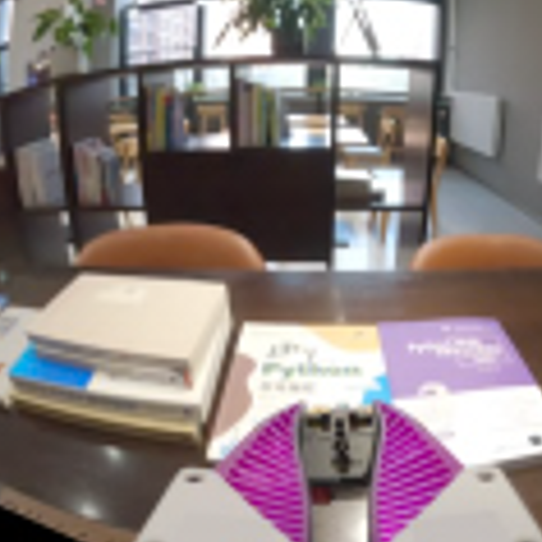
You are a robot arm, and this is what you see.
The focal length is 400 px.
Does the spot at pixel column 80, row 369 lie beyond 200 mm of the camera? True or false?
true

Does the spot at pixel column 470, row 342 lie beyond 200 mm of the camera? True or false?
true

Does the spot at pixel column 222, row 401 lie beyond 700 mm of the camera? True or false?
false

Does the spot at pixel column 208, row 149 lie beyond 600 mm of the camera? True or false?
true

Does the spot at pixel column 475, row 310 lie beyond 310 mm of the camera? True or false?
true

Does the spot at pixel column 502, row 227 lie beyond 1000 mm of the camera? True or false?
true

